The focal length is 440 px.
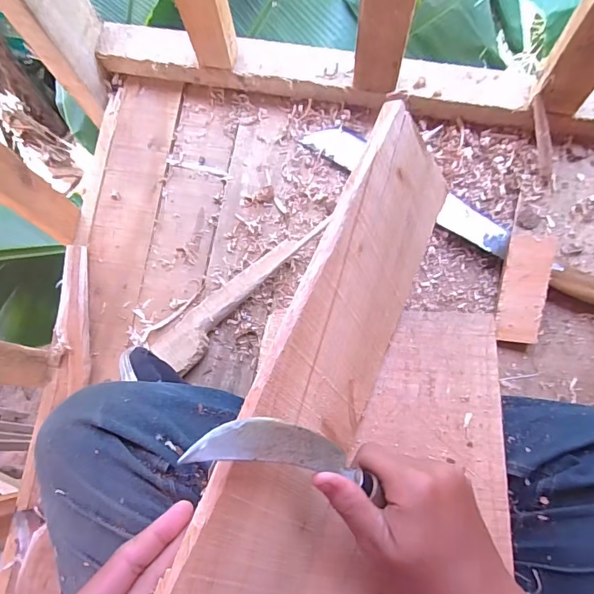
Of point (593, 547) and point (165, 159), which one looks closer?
point (593, 547)

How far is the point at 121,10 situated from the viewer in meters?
1.273

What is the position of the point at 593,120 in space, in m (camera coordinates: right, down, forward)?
(0.337, -0.194, 0.567)

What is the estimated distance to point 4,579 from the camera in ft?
1.645

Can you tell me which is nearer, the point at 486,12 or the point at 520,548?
the point at 520,548

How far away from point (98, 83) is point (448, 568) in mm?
698

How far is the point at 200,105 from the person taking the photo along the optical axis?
0.636 meters

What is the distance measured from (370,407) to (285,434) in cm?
14.1

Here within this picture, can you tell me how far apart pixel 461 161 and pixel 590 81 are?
137 millimetres

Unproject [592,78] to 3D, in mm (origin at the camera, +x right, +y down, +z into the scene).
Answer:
(303, -218, 518)

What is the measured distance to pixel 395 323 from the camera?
1.260ft

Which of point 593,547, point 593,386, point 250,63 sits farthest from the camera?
point 250,63

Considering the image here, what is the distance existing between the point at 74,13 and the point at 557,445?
0.693 m

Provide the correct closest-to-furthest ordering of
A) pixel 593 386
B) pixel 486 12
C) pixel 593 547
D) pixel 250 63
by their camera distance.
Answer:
pixel 593 547
pixel 593 386
pixel 250 63
pixel 486 12

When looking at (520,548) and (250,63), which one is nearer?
(520,548)

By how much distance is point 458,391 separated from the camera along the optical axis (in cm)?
36.3

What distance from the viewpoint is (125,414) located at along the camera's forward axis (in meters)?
0.333

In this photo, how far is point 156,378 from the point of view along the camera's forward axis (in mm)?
468

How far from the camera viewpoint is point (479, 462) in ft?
1.112

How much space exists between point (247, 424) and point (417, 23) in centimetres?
185.8

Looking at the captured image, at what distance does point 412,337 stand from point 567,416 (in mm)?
141

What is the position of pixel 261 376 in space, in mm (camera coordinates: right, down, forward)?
(-22, 49, 254)

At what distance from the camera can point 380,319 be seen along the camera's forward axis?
361mm
